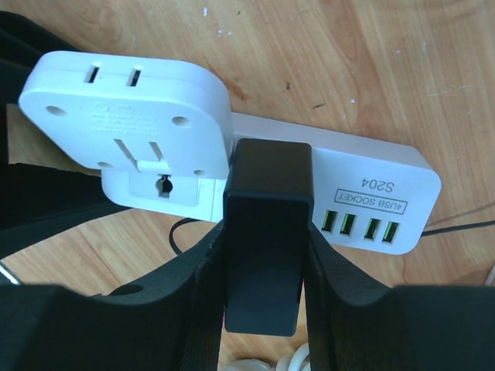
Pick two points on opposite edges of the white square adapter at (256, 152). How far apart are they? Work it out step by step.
Actual span ~ 16.4 cm
Opposite edges: (21, 109), (440, 186)
Apparent span = sqrt((440 - 21)**2 + (186 - 109)**2) = 426 px
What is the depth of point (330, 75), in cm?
16.4
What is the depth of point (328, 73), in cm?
16.3
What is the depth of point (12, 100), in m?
0.12
